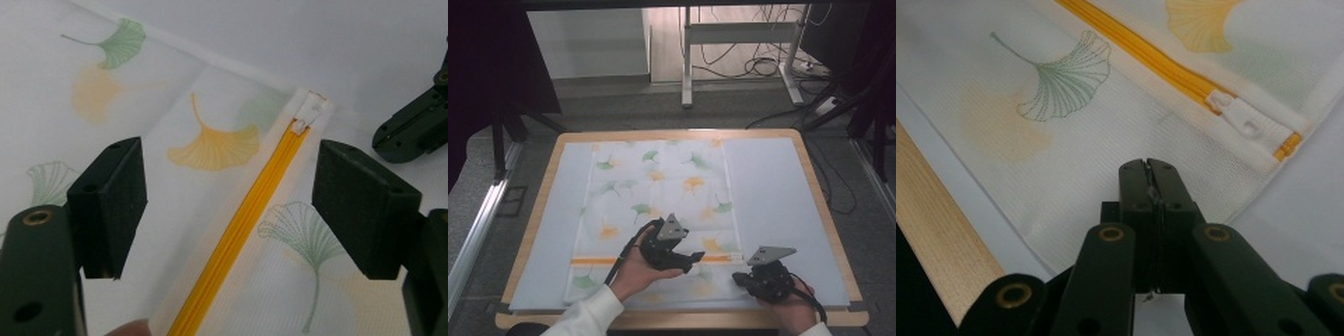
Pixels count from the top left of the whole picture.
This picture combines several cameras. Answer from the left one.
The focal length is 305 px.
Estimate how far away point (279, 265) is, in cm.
14.4
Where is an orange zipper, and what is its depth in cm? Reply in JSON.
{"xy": [243, 224], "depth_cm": 15.4}
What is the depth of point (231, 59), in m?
0.221
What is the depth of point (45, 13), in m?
0.237
